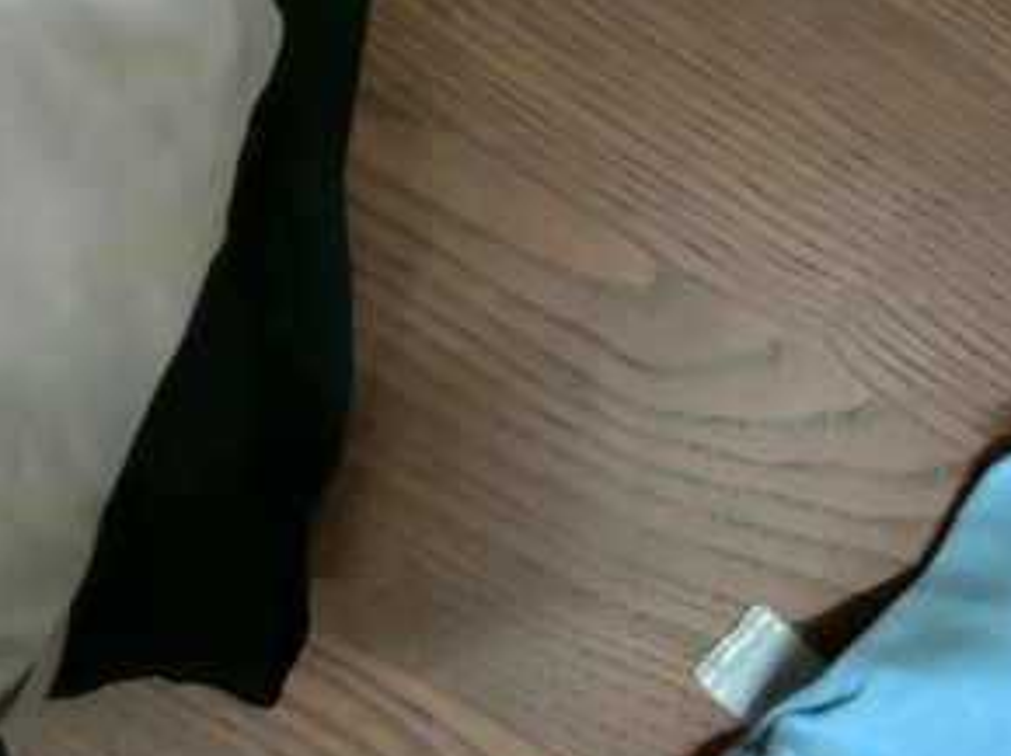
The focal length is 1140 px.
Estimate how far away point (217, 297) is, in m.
0.212
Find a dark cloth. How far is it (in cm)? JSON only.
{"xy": [189, 614], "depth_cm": 22.5}
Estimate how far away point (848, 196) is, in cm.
29.3
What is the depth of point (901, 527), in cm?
29.7
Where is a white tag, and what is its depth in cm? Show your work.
Pixel: (765, 663)
Opposite edges: (721, 703), (793, 632)
Size in pixels = √((793 − 721)² + (703 − 632)²) = 101 px
Actual size ≈ 2.6 cm
Distance from the camera = focal length × actual size / size in pixels = 1140 × 2.6 / 101 = 29.3 cm
